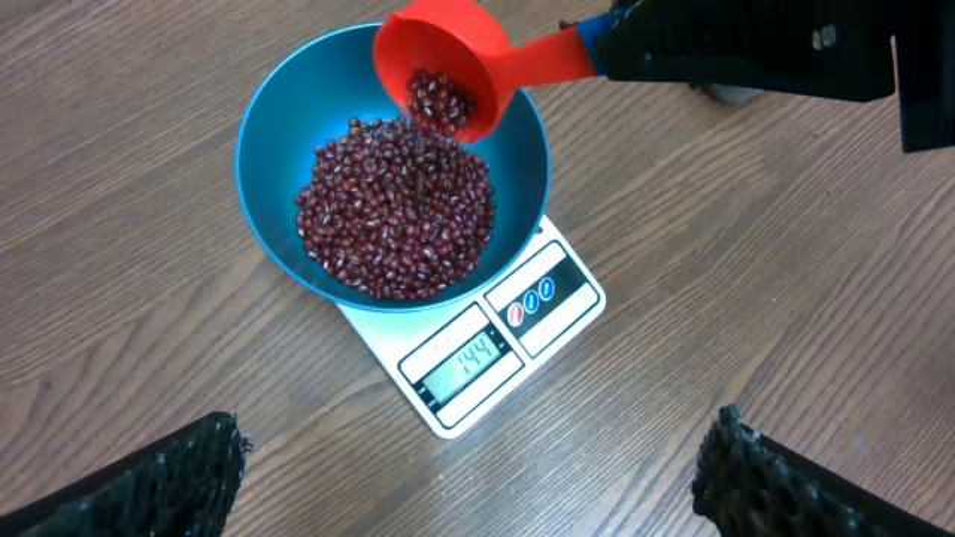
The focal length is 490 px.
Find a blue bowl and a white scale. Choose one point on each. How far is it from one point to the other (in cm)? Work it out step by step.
Blue bowl: pixel (320, 90), depth: about 29.3 cm
White scale: pixel (458, 351), depth: about 32.2 cm
Gap across the image: about 18.3 cm
Depth gap = 32.2 - 29.3 = 2.9 cm
Total distance = sqrt(gap across the image^2 + depth gap^2) = sqrt(18.3^2 + 2.9^2) = 18.5 cm
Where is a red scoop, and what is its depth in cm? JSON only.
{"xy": [442, 36], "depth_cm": 19.3}
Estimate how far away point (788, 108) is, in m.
0.423
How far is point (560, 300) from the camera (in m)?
0.340
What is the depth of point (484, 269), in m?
0.290
